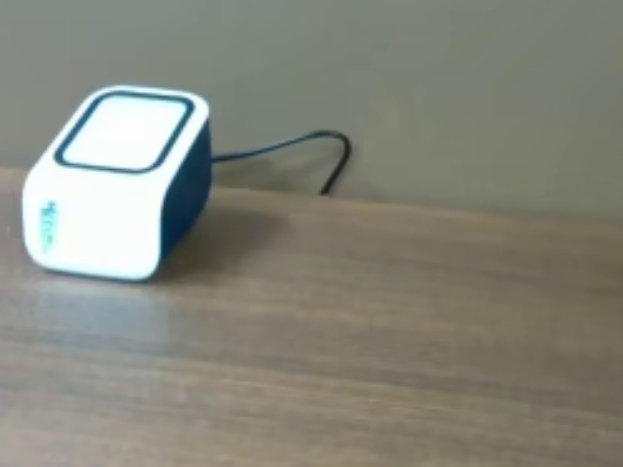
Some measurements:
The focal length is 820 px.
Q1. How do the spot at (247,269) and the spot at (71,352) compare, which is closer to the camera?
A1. The spot at (71,352).

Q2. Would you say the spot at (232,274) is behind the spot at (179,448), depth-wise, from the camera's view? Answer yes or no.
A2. Yes.

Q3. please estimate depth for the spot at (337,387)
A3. Roughly 0.433 meters.

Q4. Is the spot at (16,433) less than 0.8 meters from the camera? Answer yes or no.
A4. Yes.

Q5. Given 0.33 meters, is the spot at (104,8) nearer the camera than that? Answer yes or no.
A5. No.

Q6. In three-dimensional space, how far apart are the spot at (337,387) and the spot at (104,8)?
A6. Roughly 0.368 meters.

